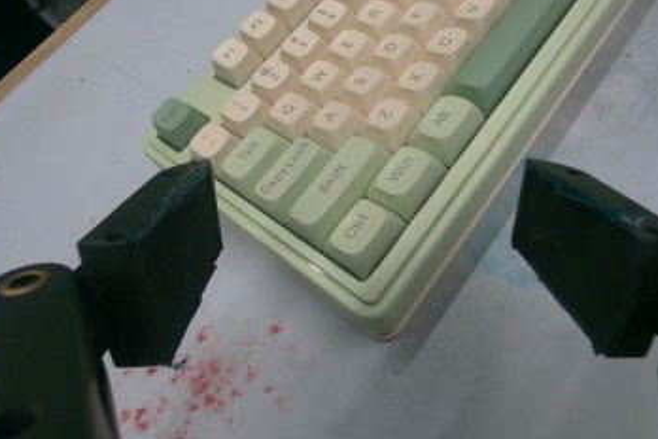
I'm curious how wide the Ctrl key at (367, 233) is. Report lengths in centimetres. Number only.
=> 2.2
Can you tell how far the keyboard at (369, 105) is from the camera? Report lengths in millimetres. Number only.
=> 153
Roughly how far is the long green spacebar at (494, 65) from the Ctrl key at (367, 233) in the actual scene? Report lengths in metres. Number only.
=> 0.074
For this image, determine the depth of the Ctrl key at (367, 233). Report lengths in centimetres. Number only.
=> 12.5
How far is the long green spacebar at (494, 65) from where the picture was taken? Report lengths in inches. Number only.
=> 5.5
